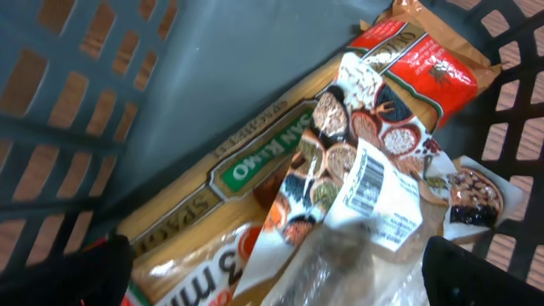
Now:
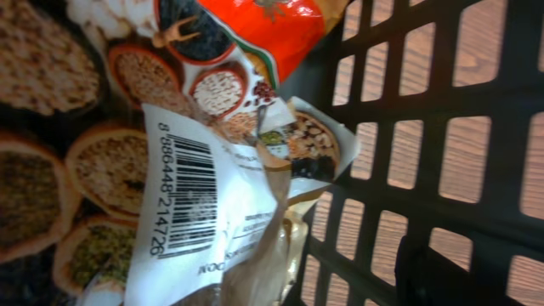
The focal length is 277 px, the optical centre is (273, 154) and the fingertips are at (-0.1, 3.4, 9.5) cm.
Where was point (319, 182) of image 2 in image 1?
[477, 227]
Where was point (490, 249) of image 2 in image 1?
out of view
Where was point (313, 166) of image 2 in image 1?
[474, 214]
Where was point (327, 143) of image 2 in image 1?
[491, 195]
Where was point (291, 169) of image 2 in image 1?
[450, 211]
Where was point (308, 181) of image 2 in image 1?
[467, 227]
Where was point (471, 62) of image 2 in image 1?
out of view
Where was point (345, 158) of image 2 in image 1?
[508, 208]
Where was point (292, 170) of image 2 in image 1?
[451, 213]
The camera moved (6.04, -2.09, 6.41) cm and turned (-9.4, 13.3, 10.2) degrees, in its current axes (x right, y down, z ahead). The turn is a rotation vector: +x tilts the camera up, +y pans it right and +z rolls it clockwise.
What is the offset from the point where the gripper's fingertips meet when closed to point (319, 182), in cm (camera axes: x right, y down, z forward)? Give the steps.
In image 1: (477, 227)
Lens distortion: small
Corrected for the turn = (477, 227) rotated by (9.4, -13.3, -10.2) degrees = (393, 148)
Disparity in x = 393 - 319 = 74 px
Pixels from centre = 393 - 273 = 120 px
Depth = (focal length · move right - pixels from centre · move ahead) / disparity = (277 · 6.04 - 120 · 6.41) / 74 = (1673.08 - 769.2) / 74 = 903.88 / 74 = 12.2 cm
Right of the camera = (x - centre x) · depth / focal length = (319 - 273) · 12.2 / 277 = 2.0 cm
Down from the camera = (y - centre y) · depth / focal length = (182 - 154) · 12.2 / 277 = 1.2 cm
From the fingertips = (right, down, depth) - fingertips = (2.0, 1.2, 12.2) - (-0.1, 3.4, 9.5) = (2.1, -2.2, 2.7) cm
Would the fingertips close on that exact spot? no
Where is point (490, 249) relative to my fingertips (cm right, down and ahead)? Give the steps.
In image 1: out of view, so can't triangulate
Depth by eye ≈ 7.6 cm
Right of the camera = (x - centre x) · depth / focal length = (490 - 273) · 7.6 / 277 = 6.0 cm
Down from the camera = (y - centre y) · depth / focal length = (249 - 154) · 7.6 / 277 = 2.6 cm
From the fingertips = (right, down, depth) - fingertips = (6.0, 2.6, 7.6) - (-0.1, 3.4, 9.5) = (6.1, -0.8, -1.9) cm
Would the fingertips close on that exact spot? no
